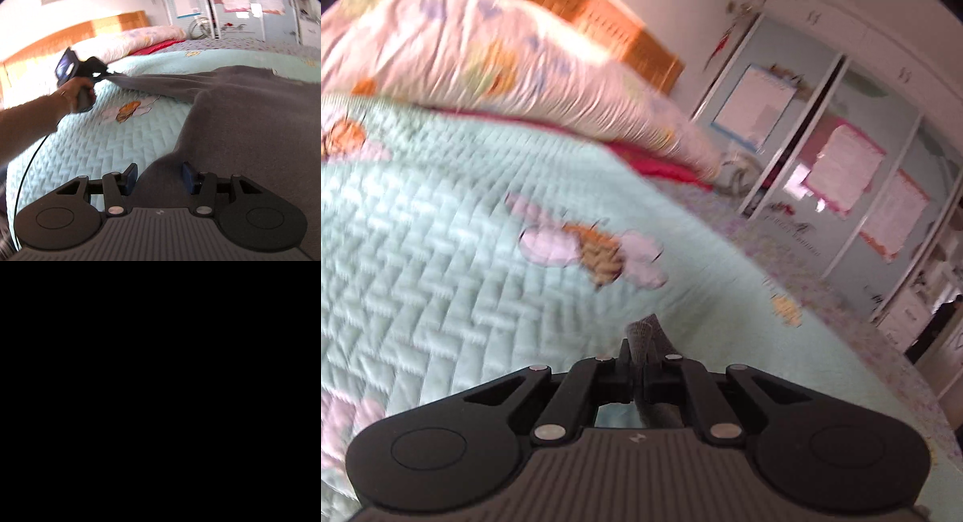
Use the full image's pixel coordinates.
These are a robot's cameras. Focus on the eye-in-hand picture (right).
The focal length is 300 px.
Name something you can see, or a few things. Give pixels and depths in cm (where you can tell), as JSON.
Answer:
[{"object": "red pillow", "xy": [662, 169], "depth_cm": 88.8}, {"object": "sleeve cuff", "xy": [644, 337]}, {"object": "rolled floral duvet", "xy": [514, 73], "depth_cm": 34.0}]

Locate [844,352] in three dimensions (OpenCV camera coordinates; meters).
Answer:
(0.399, 0.157, 0.463)

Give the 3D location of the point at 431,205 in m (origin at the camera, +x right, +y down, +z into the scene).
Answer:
(-0.171, -0.054, 0.201)

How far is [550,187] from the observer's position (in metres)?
0.35

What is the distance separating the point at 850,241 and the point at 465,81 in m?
2.22

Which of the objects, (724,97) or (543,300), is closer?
(543,300)

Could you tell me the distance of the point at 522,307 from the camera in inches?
7.18

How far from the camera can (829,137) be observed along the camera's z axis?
5.308ft

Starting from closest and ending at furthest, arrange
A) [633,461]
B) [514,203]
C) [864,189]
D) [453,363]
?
1. [633,461]
2. [453,363]
3. [514,203]
4. [864,189]

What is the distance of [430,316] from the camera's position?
0.14 m

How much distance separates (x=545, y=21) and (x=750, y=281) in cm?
54.6

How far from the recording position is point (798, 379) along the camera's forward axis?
29.8 centimetres

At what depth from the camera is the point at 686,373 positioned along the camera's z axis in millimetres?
87

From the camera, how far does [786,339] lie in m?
0.37

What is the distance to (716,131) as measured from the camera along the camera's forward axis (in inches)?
78.35

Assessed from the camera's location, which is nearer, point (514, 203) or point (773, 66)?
point (514, 203)

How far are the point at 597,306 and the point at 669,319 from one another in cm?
7.0

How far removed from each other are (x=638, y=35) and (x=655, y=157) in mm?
523
